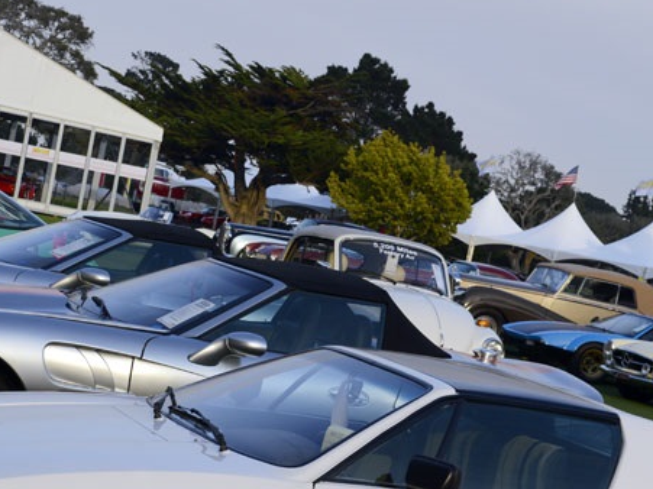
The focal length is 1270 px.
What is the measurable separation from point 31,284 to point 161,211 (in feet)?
69.4

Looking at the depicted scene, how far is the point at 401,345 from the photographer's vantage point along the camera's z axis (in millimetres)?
7602

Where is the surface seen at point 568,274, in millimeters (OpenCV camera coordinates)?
(5379, 666, 28208)

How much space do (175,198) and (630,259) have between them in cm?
2448

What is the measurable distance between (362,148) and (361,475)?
47.7 meters

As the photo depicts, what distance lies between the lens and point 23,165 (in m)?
43.8

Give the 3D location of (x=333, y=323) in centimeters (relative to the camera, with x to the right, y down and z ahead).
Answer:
(4, 46, 738)

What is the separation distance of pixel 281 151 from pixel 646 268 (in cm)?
1959

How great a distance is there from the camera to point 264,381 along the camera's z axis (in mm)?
5240

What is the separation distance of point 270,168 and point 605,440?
5458 centimetres

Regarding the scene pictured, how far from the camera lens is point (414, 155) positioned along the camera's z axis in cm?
4924

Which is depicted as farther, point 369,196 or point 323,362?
point 369,196

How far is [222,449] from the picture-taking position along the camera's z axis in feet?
14.7

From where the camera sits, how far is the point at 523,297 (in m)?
24.5

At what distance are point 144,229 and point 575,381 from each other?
353 cm

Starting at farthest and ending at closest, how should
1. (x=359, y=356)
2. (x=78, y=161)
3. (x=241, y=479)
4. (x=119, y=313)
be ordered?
(x=78, y=161) > (x=119, y=313) > (x=359, y=356) > (x=241, y=479)

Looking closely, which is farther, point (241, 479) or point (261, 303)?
point (261, 303)

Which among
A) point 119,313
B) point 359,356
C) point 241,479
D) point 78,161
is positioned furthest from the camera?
point 78,161

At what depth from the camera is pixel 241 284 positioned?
7.44 metres

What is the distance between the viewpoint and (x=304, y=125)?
58.4m

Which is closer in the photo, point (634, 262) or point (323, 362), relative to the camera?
point (323, 362)

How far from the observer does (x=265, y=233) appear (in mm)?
26553

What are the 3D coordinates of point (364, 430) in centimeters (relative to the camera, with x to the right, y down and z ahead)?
(14, 67, 455)
